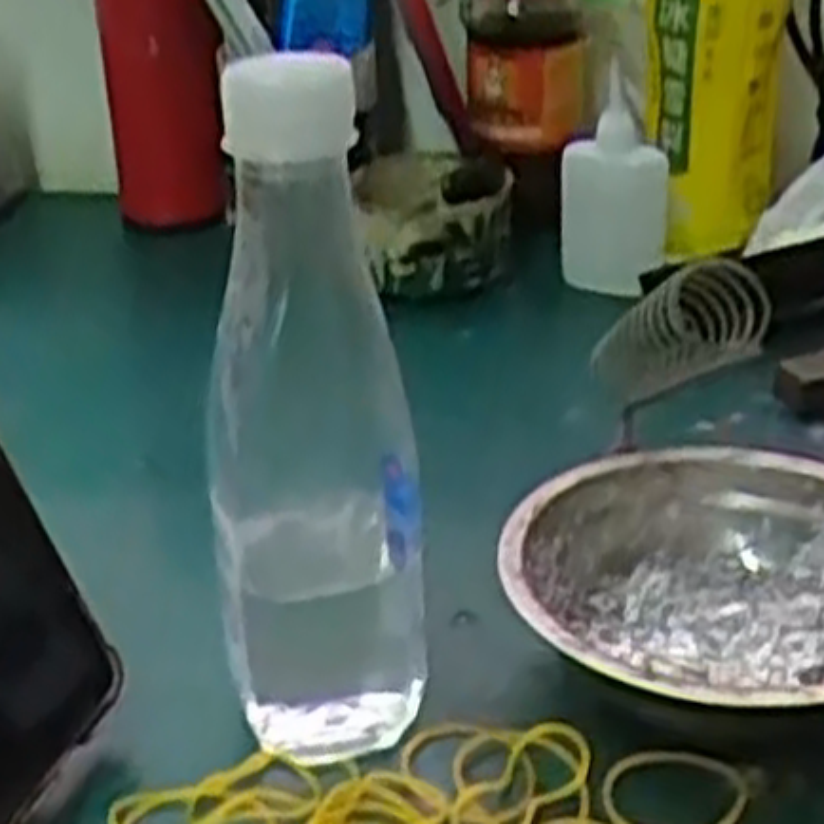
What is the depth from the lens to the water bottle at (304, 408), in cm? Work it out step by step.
Edges: (277, 53), (336, 763)
Real size across the line of sight ≈ 19.4 cm
Size in the image = √((336 - 277)² + (763 - 53)²) = 712 px
Focal length ≈ 1460 px
Distance from the camera = focal length · real size / size in the image = 1460 · 19.4 / 712 = 39.8 cm
